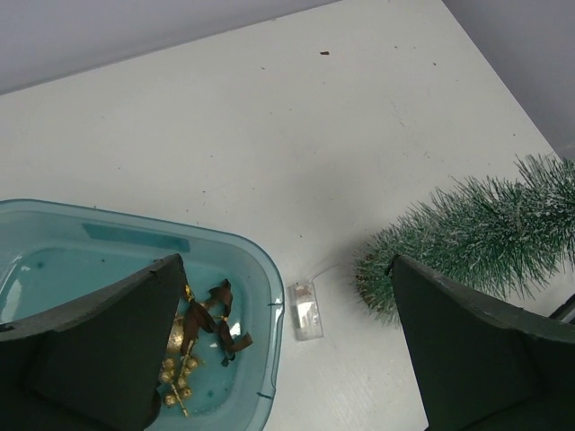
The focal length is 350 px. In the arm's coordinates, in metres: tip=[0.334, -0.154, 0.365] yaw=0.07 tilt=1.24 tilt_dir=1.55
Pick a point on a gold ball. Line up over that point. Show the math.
Gold ball: pixel (178, 338)
Spot straight below the gripper: (225, 317)
Offset right in the picture ≈ -0.056 m
Offset up in the picture ≈ -0.027 m
Picture right, in the arm's axes = (cos(yaw), sin(yaw)) = (cos(0.07), sin(0.07)) = (0.998, 0.070)
Picture up, in the arm's axes = (-sin(yaw), cos(yaw)) = (-0.070, 0.998)
Move = offset right × picture right + offset up × picture up = -0.056 × (0.998, 0.070) + (-0.027) × (-0.070, 0.998) = (-0.054, -0.031) m
New position = tip + move = (0.334, -0.154) + (-0.054, -0.031) = (0.280, -0.185) m
Length of the move = √((-0.054)² + (-0.031)²) = 0.062 m
Already lined up (within 0.02 m)? 0.062 ≥ 0.02, so no
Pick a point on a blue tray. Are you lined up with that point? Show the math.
Blue tray: pixel (63, 251)
Spot straight below the gripper: (225, 317)
Offset right in the picture ≈ -0.211 m
Offset up in the picture ≈ 0.079 m
Picture right, in the arm's axes = (cos(yaw), sin(yaw)) = (cos(0.07), sin(0.07)) = (0.998, 0.070)
Picture up, in the arm's axes = (-sin(yaw), cos(yaw)) = (-0.070, 0.998)
Move = offset right × picture right + offset up × picture up = -0.211 × (0.998, 0.070) + 0.079 × (-0.070, 0.998) = (-0.216, 0.064) m
New position = tip + move = (0.334, -0.154) + (-0.216, 0.064) = (0.118, -0.090) m
Length of the move = √((-0.216)² + 0.064²) = 0.225 m
Lined up (within 0.02 m)? 0.225 ≥ 0.02, so no
